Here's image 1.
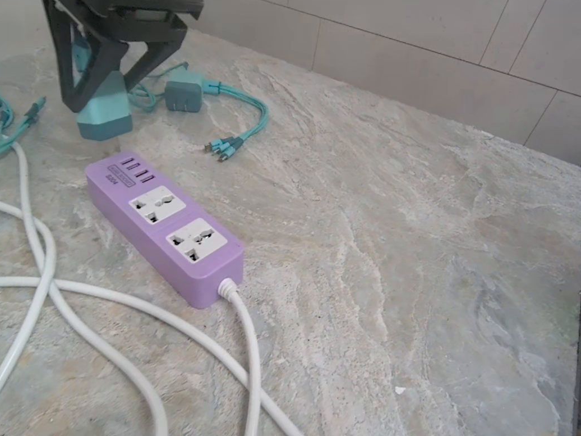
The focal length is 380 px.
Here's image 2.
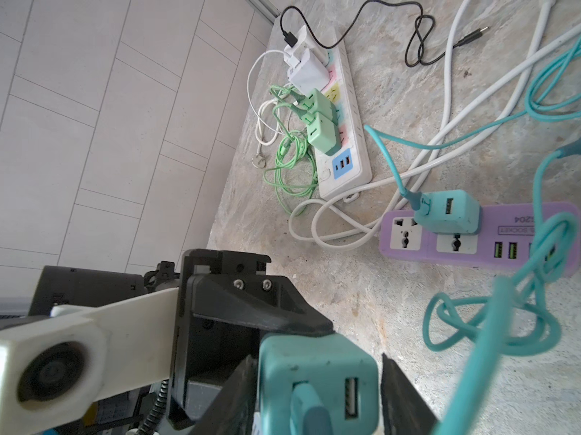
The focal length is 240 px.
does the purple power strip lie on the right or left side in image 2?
right

